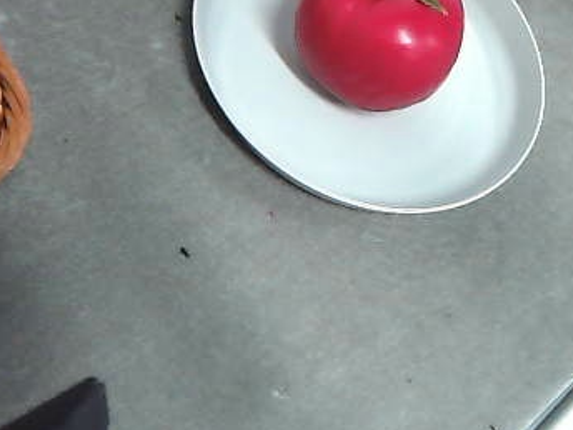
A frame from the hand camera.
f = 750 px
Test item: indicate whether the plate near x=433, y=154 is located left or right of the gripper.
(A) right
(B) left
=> A
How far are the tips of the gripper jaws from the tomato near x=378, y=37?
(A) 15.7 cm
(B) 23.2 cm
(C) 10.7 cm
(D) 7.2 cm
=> B
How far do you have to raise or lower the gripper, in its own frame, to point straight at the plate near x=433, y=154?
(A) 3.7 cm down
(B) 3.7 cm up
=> A
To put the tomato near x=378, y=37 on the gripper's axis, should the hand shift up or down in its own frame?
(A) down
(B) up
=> B
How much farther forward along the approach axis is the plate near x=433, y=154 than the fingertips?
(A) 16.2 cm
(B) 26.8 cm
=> B
